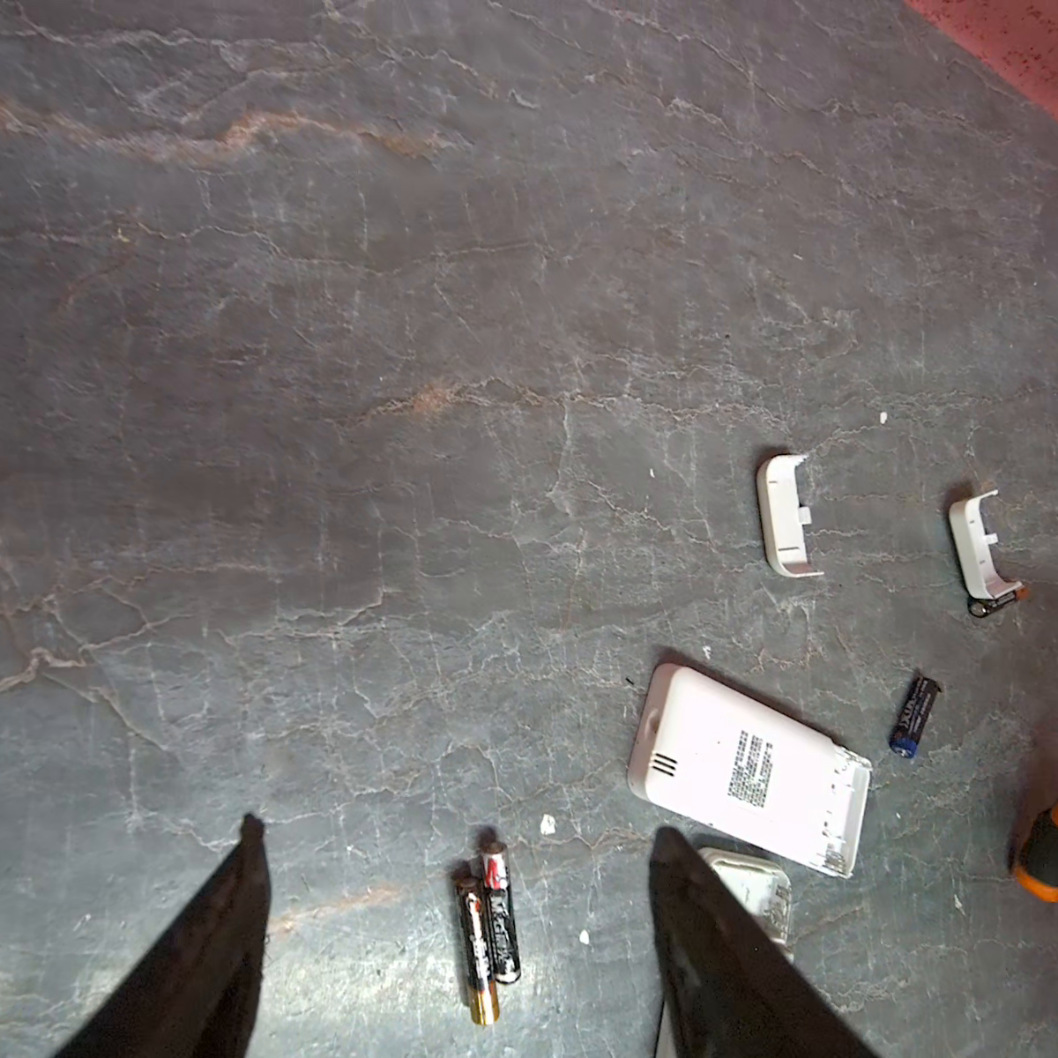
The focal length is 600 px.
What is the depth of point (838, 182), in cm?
34.9
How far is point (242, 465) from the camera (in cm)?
20.6
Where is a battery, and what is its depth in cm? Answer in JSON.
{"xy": [921, 696], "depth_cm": 31.4}
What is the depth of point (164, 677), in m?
0.190
